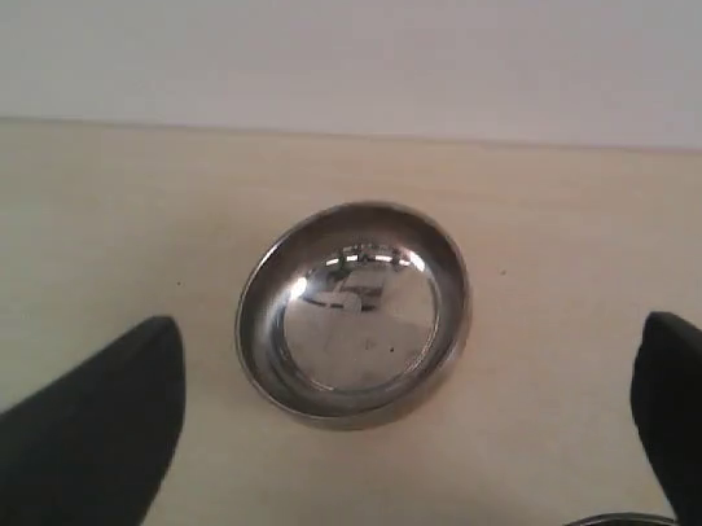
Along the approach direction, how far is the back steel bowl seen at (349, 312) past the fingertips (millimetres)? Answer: 276 millimetres
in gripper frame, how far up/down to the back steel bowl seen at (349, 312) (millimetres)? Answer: Down by 158 millimetres
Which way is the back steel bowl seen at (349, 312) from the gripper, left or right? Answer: Left
